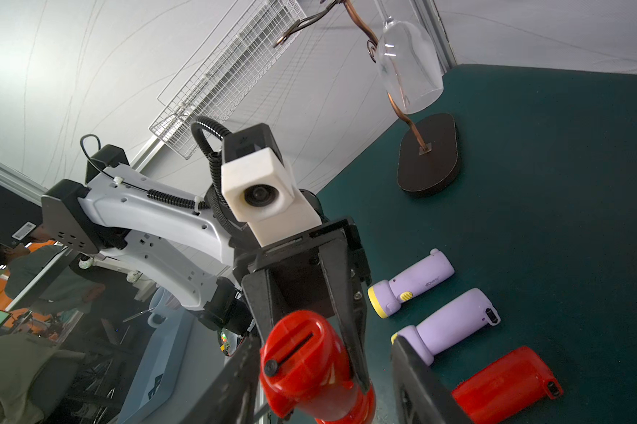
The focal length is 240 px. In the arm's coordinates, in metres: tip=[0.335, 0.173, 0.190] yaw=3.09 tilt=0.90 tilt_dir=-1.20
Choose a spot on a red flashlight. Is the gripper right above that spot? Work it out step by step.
Red flashlight: at (516, 379)
Spot straight below the gripper: (346, 343)
Offset right in the image ≈ 0.086 m
Offset up in the image ≈ -0.035 m
Image right, in the arm's axes = (cos(yaw), sin(yaw)) = (cos(3.09), sin(3.09)) = (-0.999, 0.052)
Image up, in the arm's axes = (-sin(yaw), cos(yaw)) = (-0.052, -0.999)
Move = offset right × image right + offset up × image up = 0.086 × (-0.999, 0.052) + (-0.035) × (-0.052, -0.999) = (-0.084, 0.039) m
New position = tip + move = (0.335, 0.173) + (-0.084, 0.039) = (0.251, 0.212) m
Distance to move = √((-0.084)² + 0.039²) = 0.093 m
Lined up (within 0.02 m)? 0.093 ≥ 0.02, so no
